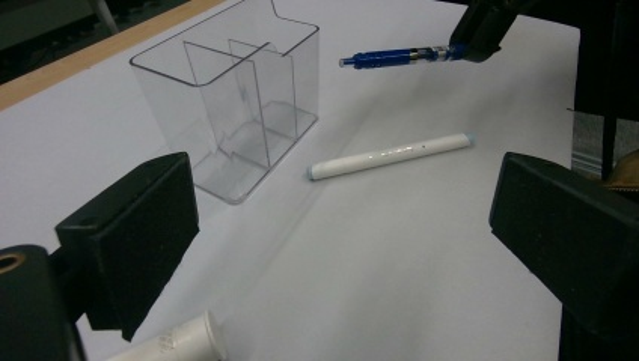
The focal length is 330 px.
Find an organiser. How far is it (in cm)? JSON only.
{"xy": [226, 75], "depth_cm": 18.3}
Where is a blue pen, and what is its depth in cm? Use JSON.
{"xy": [386, 57], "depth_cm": 23.4}
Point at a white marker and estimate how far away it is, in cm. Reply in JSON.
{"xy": [353, 163], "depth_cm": 26.0}
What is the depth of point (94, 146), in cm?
29.3
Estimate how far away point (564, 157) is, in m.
0.276
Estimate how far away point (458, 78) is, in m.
0.361
